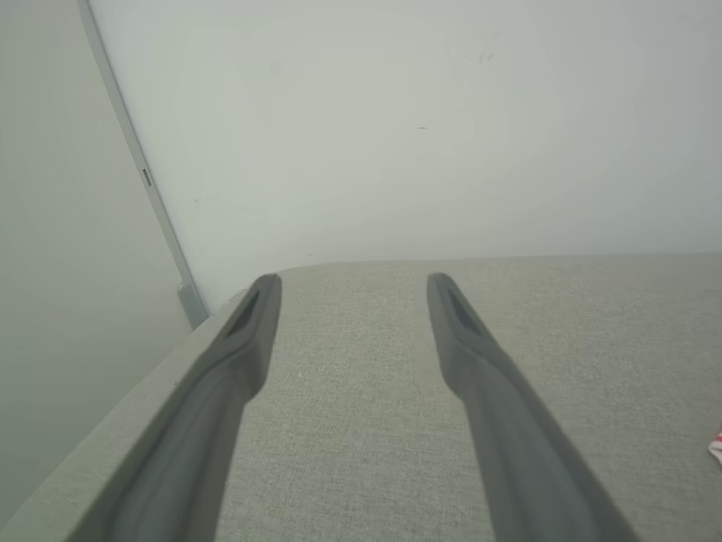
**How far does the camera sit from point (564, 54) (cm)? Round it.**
51 centimetres or so.

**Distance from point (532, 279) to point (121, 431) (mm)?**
Estimated: 448 millimetres.

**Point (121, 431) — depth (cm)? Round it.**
Depth: 34 centimetres.

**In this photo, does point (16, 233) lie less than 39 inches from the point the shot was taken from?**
yes

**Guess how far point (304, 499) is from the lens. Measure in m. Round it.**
Roughly 0.24 metres.

